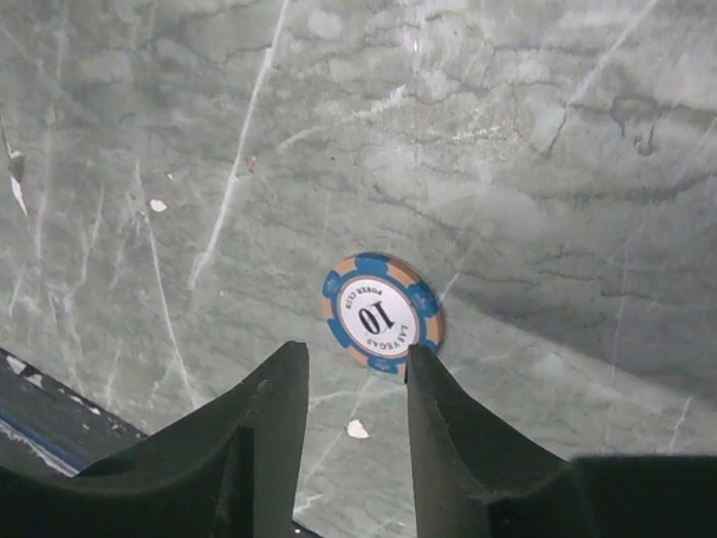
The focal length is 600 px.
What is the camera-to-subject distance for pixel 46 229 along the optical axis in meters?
0.264

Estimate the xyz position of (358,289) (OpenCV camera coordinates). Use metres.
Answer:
(0.000, 0.006, 0.182)

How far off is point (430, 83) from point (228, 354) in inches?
5.39

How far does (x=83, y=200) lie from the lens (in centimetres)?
23.9

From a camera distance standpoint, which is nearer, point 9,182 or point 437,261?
point 437,261

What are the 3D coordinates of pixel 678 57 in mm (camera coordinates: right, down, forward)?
(62, -41, 114)

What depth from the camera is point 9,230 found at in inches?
11.11

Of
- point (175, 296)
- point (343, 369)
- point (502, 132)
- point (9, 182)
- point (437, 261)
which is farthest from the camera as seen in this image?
point (9, 182)

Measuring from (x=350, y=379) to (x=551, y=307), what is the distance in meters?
0.079

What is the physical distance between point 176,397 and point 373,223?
0.484 feet

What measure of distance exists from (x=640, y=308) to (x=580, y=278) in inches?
0.60

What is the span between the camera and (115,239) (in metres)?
0.240

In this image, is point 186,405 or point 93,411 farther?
point 93,411

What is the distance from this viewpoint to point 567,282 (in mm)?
147

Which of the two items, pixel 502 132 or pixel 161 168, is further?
pixel 161 168

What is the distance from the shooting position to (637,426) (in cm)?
15.4

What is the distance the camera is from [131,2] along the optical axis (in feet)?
0.597

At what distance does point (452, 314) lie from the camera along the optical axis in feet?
0.556

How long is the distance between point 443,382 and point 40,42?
189 mm

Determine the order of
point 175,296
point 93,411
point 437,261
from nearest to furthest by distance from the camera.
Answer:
1. point 437,261
2. point 175,296
3. point 93,411

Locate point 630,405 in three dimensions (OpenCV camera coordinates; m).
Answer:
(0.070, 0.035, 0.152)

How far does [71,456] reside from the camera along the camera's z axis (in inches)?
14.20

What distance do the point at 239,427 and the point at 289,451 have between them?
33mm
